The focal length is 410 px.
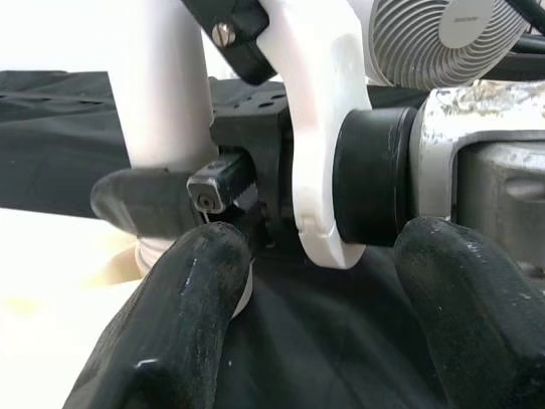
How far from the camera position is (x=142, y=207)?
0.135m

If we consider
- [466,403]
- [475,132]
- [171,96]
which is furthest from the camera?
[171,96]

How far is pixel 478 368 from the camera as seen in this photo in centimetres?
6.2

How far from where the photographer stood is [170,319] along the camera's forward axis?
2.39 inches

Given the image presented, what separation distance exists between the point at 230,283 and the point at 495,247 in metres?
0.053

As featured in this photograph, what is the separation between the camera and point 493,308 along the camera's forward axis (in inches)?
2.39

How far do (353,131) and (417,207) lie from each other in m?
0.026

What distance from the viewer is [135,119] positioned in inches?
5.24

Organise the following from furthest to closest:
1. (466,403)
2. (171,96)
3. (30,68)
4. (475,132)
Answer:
(30,68), (171,96), (475,132), (466,403)

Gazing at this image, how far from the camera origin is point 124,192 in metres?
0.140

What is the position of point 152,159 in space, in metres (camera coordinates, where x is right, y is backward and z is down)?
(-0.040, -0.138, -0.015)

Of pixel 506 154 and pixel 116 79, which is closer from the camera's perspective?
pixel 506 154

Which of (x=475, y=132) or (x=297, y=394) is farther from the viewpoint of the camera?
(x=297, y=394)

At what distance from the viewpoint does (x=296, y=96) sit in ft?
0.335

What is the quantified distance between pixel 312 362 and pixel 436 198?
9.8 cm

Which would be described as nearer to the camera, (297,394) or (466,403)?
(466,403)

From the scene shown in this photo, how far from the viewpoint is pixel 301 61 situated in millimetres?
98

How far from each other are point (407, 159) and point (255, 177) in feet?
0.141

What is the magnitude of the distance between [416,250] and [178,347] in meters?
0.058

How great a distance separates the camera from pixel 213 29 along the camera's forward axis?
0.332ft

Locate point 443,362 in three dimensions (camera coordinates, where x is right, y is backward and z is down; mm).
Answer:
(32, -74, 29)

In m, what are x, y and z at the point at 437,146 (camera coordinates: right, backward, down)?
(0.035, -0.086, -0.012)
